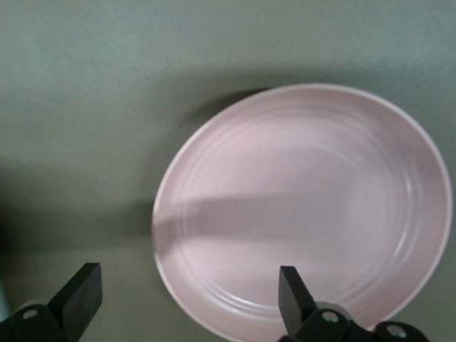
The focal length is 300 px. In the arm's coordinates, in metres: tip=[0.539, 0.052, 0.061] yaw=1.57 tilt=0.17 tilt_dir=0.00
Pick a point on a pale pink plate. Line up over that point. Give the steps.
Pale pink plate: at (308, 212)
Spot straight below the gripper: (195, 231)
Offset right in the image ≈ 0.082 m
Offset up in the image ≈ 0.013 m
Image right, in the arm's axes = (cos(yaw), sin(yaw)) = (cos(1.57), sin(1.57)) = (0.001, 1.000)
Image up, in the arm's axes = (-sin(yaw), cos(yaw)) = (-1.000, 0.001)
Move = offset right × image right + offset up × image up = 0.082 × (0.001, 1.000) + 0.013 × (-1.000, 0.001) = (-0.013, 0.082) m
Target = tip + move = (0.539, 0.052) + (-0.013, 0.082) = (0.526, 0.134) m
Distance to move = √((-0.013)² + 0.082²) = 0.083 m
Lined up before the move (within 0.02 m)? 0.083 ≥ 0.02, so no
